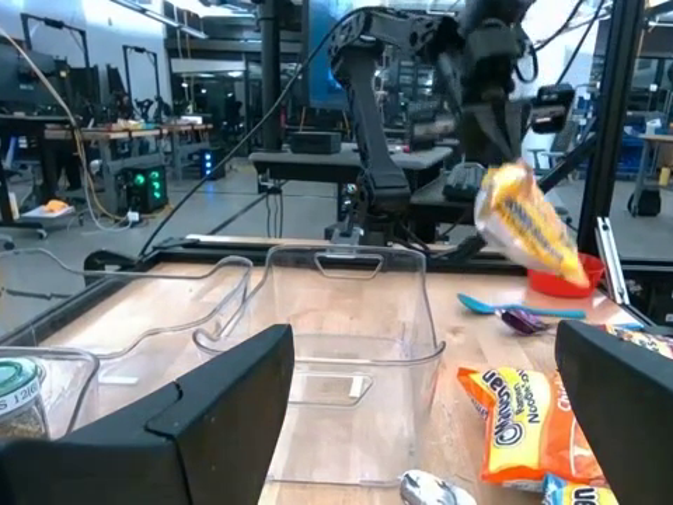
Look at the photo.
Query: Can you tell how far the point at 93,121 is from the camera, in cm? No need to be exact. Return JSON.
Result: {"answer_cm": 463}
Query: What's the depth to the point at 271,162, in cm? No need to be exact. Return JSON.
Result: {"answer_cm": 121}
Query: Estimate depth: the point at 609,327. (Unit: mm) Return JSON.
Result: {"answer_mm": 513}
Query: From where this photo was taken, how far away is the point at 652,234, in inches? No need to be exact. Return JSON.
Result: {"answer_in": 146}
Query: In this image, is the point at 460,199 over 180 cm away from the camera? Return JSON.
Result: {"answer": false}
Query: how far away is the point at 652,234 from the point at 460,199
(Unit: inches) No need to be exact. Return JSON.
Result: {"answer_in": 144}
